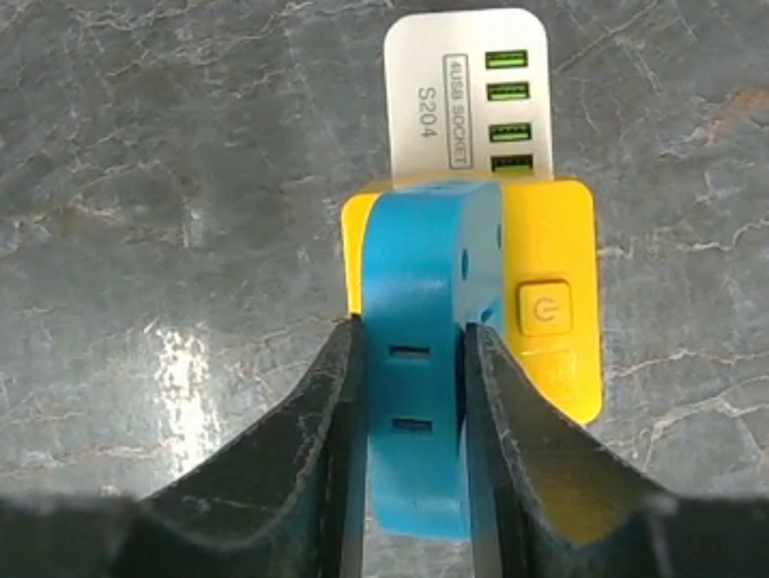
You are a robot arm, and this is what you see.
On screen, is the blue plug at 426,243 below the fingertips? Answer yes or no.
No.

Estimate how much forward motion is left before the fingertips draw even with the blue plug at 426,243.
I'd say 12 millimeters.

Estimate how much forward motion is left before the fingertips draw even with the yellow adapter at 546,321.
I'd say 37 millimeters.

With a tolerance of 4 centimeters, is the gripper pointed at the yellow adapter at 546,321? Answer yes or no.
no

